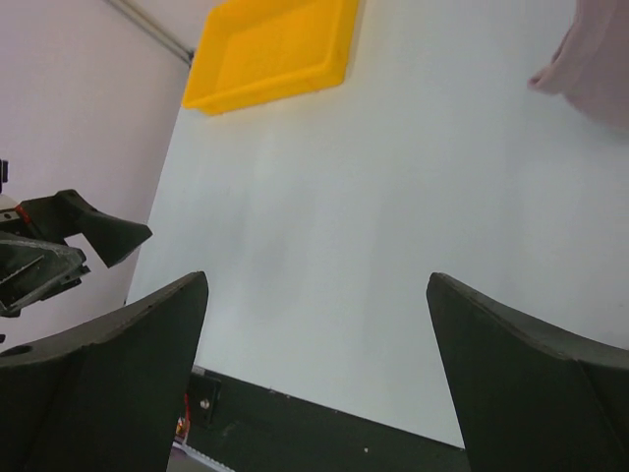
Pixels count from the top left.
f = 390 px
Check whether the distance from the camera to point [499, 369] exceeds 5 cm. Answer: Yes
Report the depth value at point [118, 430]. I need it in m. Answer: 0.086 m
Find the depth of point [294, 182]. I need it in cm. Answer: 63.6 cm
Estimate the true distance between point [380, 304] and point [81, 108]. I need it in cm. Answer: 75.1 cm
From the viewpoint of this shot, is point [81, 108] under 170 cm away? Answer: Yes
